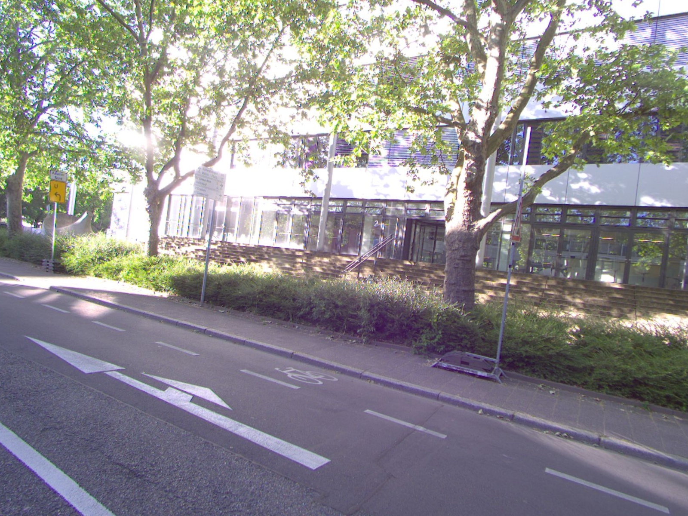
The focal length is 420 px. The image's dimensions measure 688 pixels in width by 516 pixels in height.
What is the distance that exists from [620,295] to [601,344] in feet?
24.2

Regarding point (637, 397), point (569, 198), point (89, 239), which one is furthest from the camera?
point (569, 198)

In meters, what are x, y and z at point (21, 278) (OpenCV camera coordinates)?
(-9.93, 0.61, 12.68)

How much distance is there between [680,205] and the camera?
55.7 feet

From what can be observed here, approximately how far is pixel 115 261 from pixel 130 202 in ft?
53.0

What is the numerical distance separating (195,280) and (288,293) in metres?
3.31

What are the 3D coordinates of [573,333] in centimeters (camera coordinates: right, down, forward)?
(438, 140, 823)

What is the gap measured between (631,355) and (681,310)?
7.29 meters

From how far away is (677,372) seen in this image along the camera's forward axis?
674cm

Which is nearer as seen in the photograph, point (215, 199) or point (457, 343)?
point (457, 343)

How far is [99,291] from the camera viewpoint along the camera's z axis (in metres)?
11.8

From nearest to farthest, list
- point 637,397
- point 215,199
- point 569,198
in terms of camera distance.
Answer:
point 637,397, point 215,199, point 569,198

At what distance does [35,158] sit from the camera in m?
19.5

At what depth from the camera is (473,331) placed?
792 centimetres

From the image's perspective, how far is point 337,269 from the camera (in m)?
18.1

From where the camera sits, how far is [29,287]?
11.5 meters

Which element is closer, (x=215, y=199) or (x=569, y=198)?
(x=215, y=199)

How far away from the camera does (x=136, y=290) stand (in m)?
12.7

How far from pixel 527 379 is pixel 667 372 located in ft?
6.55

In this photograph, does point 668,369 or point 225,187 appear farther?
point 225,187

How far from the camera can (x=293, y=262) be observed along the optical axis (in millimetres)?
19226

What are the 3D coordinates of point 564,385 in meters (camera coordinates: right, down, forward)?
(3.61, 2.03, 7.05)

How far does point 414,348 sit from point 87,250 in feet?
39.8
